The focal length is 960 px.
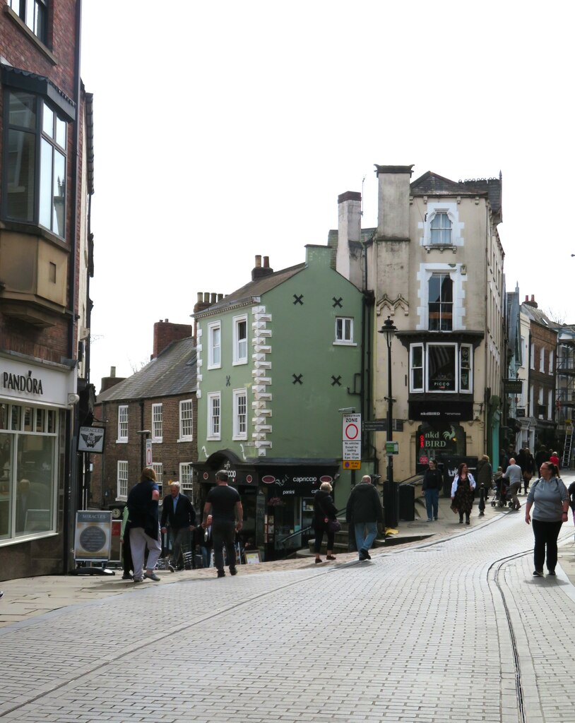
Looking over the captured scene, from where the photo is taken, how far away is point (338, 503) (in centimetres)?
3803

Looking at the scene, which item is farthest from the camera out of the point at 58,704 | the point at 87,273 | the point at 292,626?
the point at 87,273

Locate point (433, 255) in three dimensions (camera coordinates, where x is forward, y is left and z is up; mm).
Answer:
(40094, -6077, 4399)

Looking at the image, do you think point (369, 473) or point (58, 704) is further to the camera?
point (369, 473)

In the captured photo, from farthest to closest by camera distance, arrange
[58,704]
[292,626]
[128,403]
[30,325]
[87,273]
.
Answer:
[128,403] > [87,273] > [30,325] > [292,626] > [58,704]

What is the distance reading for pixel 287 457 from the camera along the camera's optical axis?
38125 millimetres

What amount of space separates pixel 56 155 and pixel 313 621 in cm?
999

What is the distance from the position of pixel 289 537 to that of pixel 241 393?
6520 millimetres

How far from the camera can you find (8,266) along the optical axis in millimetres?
15305

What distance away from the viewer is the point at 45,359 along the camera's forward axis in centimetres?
1691

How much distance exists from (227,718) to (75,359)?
12.6 metres

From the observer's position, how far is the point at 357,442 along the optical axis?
24.1 metres

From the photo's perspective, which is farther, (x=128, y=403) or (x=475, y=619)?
(x=128, y=403)

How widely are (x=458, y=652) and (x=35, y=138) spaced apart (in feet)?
36.1

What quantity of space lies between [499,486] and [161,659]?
80.8ft

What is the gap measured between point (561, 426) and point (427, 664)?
66.3m

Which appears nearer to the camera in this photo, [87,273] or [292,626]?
[292,626]

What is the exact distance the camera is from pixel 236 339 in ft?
131

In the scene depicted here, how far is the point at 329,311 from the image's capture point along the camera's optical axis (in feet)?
131

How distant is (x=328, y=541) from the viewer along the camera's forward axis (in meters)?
20.0

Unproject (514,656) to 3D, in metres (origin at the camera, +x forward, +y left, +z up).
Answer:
(8.72, -2.06, -2.67)

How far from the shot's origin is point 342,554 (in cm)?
2203

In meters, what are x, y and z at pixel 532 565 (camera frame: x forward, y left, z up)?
(16.97, -4.32, -3.61)
